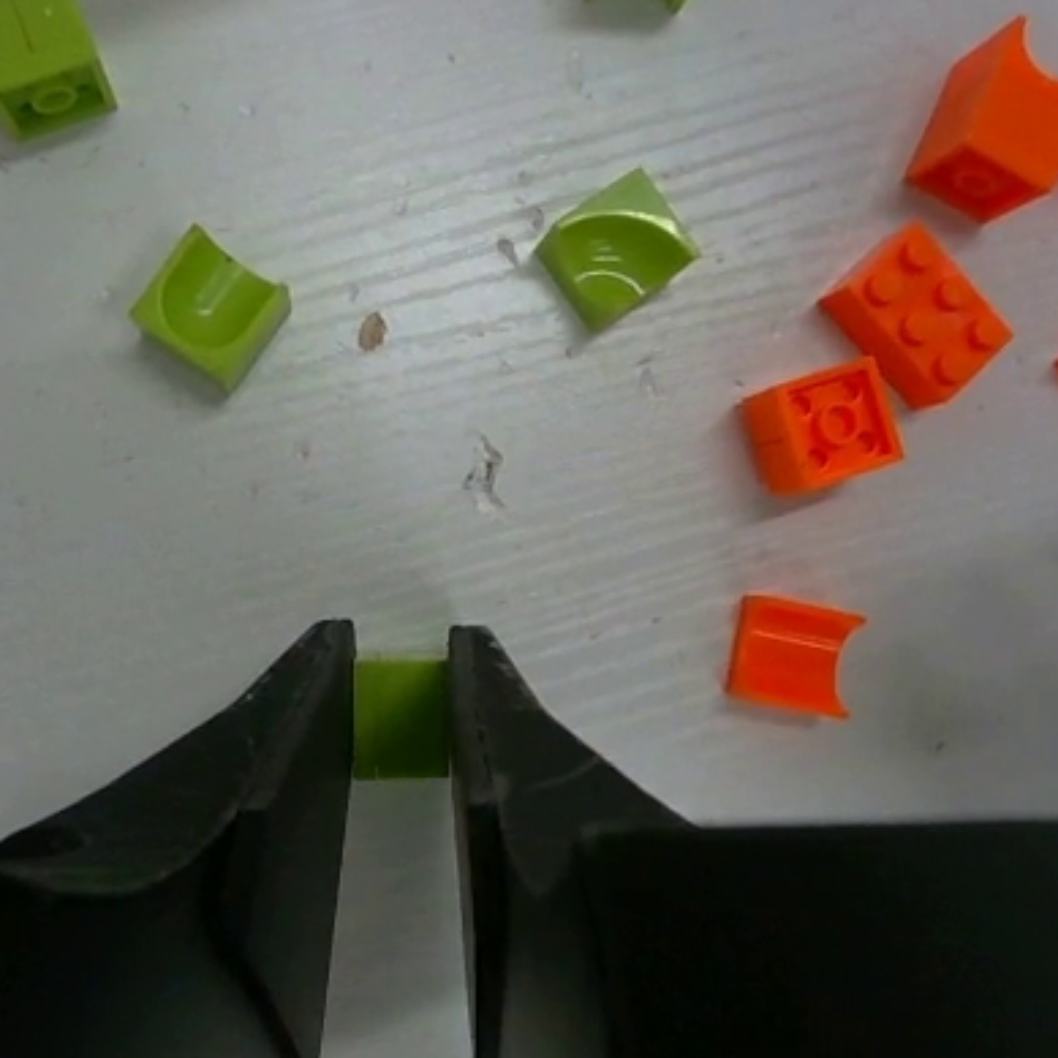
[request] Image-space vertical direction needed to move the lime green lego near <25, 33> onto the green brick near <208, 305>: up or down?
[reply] down
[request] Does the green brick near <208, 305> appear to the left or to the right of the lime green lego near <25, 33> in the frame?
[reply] right
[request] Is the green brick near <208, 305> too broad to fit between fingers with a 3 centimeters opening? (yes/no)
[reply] no
